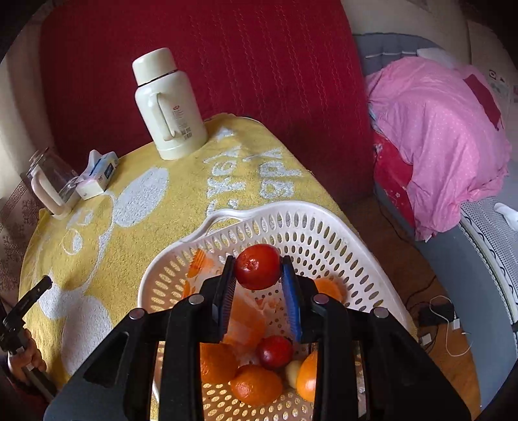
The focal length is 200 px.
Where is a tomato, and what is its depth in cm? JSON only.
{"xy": [258, 265], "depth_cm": 11.0}
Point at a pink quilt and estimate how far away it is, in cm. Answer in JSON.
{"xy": [405, 89], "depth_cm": 71.4}
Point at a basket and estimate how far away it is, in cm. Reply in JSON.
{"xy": [320, 244], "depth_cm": 16.3}
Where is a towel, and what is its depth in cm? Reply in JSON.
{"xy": [96, 255], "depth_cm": 25.7}
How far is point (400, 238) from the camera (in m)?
0.899
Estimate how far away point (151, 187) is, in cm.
33.6
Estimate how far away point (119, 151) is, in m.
0.824
